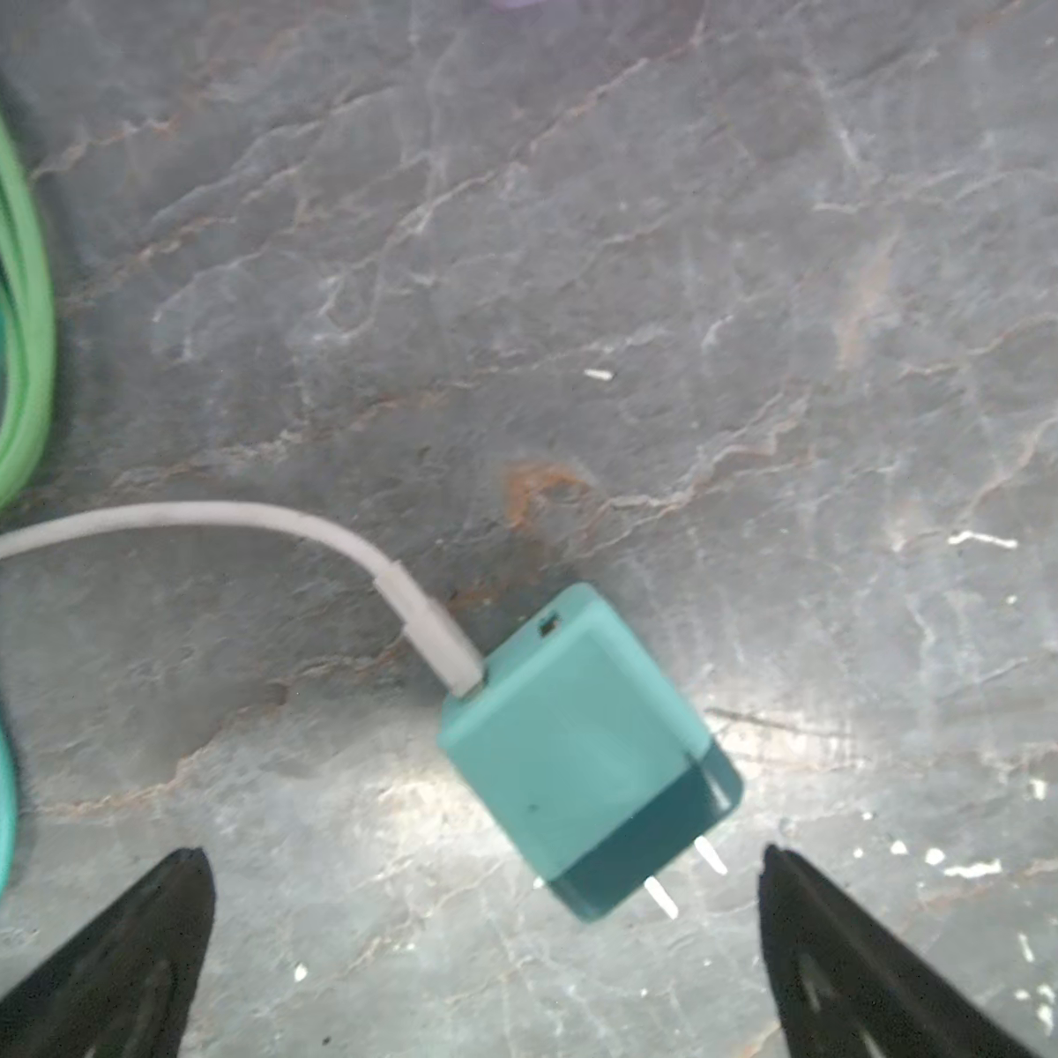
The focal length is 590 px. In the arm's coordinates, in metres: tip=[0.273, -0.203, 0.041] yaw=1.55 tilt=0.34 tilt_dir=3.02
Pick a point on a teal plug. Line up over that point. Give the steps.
Teal plug: pixel (582, 747)
Where the gripper would land: (477, 825)
Gap right in the image ≈ 0.019 m
Gap up in the image ≈ 0.013 m
Image right, in the arm's axes = (cos(yaw), sin(yaw)) = (cos(1.55), sin(1.55)) = (0.021, 1.000)
Image up, in the arm's axes = (-sin(yaw), cos(yaw)) = (-1.000, 0.021)
Move = gap right × image right + gap up × image up = 0.019 × (0.021, 1.000) + 0.013 × (-1.000, 0.021) = (-0.013, 0.019) m
Target = tip + move = (0.273, -0.203) + (-0.013, 0.019) = (0.260, -0.184) m
Distance to move = √((-0.013)² + 0.019²) = 0.023 m
Lined up before the move (within 0.02 m)? 0.023 ≥ 0.02, so no
